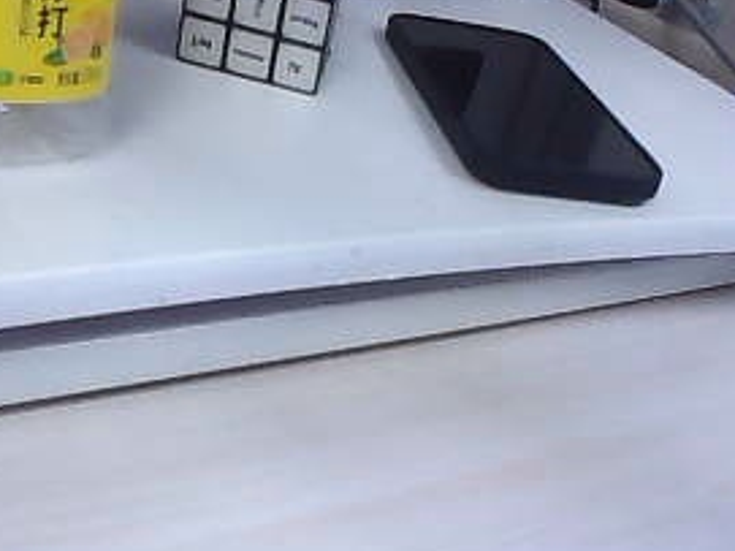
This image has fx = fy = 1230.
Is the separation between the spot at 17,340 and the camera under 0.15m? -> no
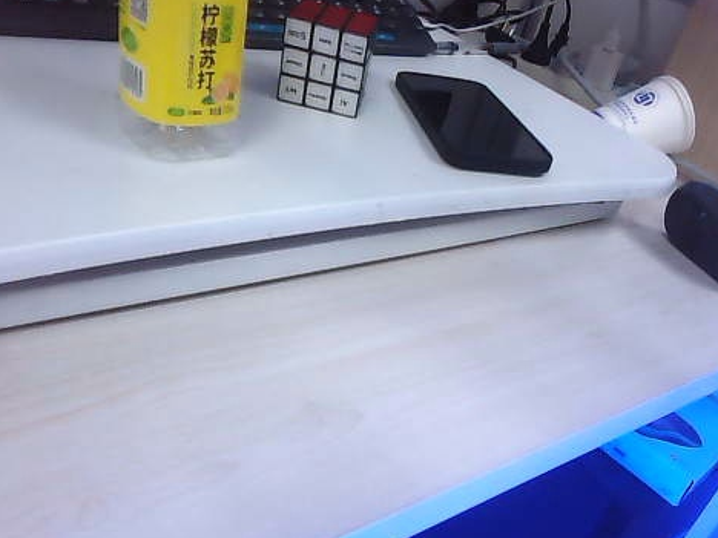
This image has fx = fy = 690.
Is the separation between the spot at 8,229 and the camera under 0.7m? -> yes
